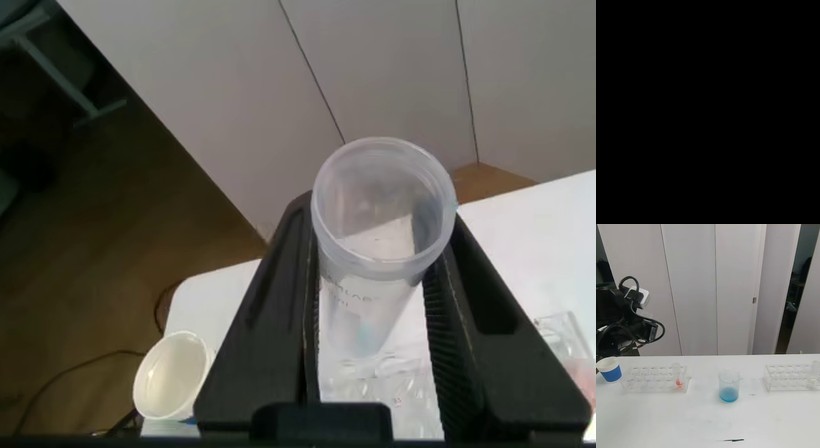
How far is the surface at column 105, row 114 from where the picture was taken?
2.99 m.
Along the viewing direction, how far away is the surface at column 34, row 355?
1.81 m.
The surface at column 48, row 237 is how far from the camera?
2.34 m.
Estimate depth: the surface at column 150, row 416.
0.35 m.
